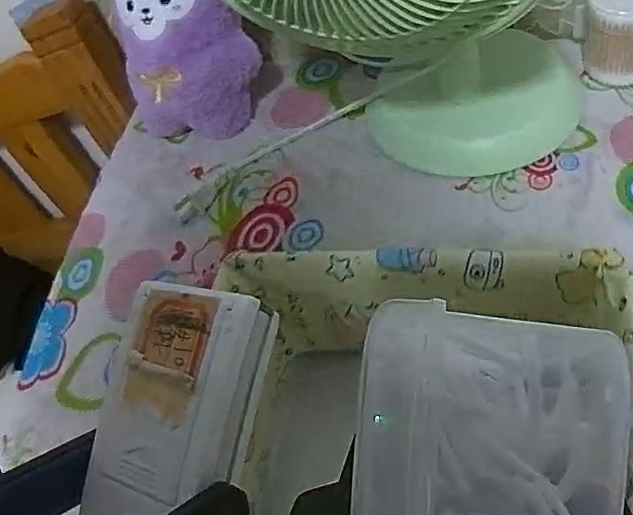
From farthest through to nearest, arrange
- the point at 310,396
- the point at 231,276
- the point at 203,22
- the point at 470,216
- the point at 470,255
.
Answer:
the point at 203,22 > the point at 470,216 > the point at 310,396 > the point at 231,276 > the point at 470,255

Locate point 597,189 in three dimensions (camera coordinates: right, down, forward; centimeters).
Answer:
(19.0, -4.9, 35.7)

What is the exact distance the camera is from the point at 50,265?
0.928m

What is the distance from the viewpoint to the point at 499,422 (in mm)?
69

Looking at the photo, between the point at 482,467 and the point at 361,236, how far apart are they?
33.0 centimetres

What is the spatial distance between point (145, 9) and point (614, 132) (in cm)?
38.9

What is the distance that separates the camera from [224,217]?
0.451 metres

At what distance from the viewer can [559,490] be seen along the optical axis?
6.6cm

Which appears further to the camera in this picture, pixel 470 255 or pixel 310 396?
pixel 310 396

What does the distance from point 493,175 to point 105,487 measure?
33.0 centimetres

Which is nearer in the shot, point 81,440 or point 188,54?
point 81,440

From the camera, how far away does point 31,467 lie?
144 millimetres

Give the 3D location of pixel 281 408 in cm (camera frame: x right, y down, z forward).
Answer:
(-2.2, 8.6, 32.4)

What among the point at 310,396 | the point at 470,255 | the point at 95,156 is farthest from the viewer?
the point at 95,156

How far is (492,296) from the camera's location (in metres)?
0.249

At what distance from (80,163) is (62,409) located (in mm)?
412

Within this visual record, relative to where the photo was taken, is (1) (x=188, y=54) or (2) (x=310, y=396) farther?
(1) (x=188, y=54)

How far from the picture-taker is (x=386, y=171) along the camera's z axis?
42.5 cm

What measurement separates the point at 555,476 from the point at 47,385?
1.429 feet

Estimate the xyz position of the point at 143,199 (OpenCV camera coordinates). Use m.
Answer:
(-0.157, -0.052, 0.498)

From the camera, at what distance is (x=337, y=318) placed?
0.293 m

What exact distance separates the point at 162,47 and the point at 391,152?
212 millimetres

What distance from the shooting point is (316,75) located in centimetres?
52.5
